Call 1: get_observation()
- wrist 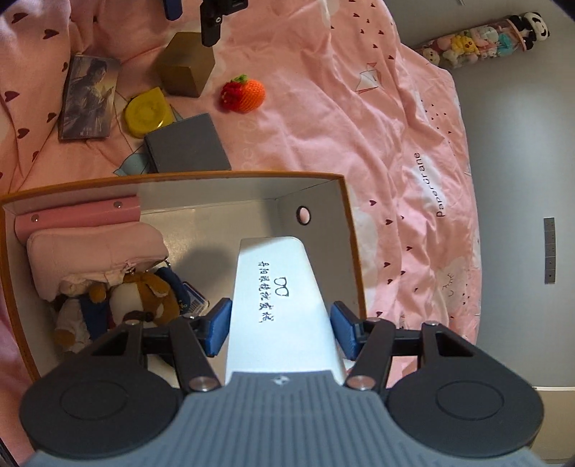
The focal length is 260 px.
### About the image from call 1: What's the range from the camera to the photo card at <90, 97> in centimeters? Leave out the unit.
19.0

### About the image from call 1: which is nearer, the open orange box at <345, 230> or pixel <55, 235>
pixel <55, 235>

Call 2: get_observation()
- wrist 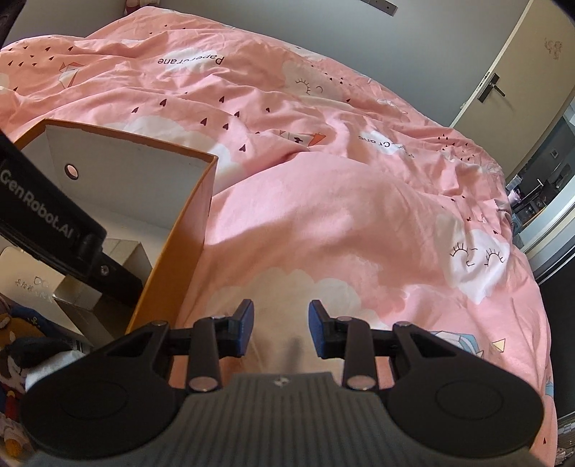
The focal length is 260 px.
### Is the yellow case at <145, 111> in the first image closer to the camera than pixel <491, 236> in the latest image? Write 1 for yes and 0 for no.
1

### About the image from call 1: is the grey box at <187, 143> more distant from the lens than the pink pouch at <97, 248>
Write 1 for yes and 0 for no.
1

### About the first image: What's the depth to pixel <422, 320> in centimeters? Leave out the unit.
56.5

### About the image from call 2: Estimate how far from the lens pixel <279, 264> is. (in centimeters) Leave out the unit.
23.6

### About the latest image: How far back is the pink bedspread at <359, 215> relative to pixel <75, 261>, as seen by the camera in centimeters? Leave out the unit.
20.7

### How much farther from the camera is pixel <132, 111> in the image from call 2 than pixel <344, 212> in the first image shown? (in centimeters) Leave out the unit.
6.8

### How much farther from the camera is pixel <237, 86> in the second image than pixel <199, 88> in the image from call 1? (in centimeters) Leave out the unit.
21.1

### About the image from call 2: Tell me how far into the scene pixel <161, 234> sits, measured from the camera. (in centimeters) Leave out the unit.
28.2

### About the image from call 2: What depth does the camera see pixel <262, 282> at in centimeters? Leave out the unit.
22.6

